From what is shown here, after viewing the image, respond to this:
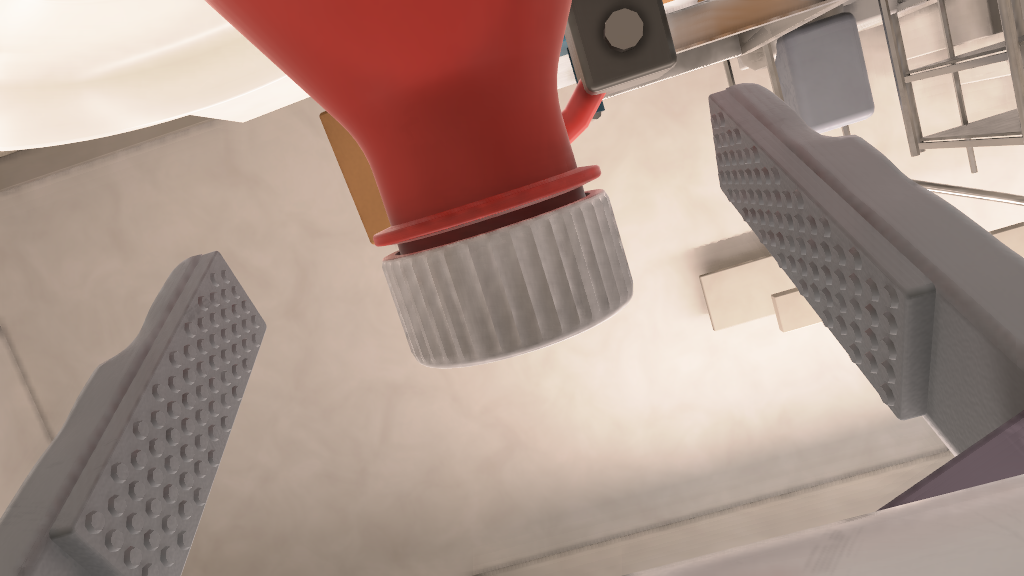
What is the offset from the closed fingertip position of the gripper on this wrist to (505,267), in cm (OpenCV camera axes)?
(0.8, 1.2, -6.1)

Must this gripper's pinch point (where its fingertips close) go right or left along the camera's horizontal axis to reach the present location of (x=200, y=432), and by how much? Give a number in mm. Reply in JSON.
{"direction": "left", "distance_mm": 46}

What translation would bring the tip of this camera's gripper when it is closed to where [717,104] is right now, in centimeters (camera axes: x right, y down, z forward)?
(4.8, -2.0, -1.5)

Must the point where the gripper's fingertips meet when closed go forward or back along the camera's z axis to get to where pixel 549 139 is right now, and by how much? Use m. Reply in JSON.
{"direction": "back", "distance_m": 0.056}

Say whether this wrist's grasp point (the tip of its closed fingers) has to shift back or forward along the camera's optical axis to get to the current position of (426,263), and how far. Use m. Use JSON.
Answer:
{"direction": "back", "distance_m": 0.059}

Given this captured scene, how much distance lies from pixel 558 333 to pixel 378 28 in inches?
1.64

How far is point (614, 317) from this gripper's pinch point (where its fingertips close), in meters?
4.116

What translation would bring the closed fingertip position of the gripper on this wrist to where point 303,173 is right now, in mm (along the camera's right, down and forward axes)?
(-1252, -678, 3981)

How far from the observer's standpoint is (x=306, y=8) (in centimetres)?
7.7

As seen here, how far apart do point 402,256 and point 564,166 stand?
0.080 ft

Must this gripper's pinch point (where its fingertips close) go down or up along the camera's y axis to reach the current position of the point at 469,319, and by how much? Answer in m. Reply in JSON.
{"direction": "down", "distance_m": 0.019}

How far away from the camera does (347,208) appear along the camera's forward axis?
4.154 metres

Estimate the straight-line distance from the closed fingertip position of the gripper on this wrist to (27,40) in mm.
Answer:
309

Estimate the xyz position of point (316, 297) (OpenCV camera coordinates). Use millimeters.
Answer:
(-1220, 59, 4260)

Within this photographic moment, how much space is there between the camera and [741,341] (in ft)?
13.784

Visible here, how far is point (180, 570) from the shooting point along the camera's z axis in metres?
0.104

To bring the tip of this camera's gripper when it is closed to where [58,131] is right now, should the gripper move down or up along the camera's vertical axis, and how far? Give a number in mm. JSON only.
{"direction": "up", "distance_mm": 69}

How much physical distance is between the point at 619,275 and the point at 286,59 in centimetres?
5.1

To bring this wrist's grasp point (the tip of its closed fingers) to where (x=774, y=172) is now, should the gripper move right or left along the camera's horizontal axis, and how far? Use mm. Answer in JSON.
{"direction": "right", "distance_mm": 50}

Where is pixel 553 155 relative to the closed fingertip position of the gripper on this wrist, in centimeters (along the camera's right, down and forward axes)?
(1.4, -0.3, -5.6)
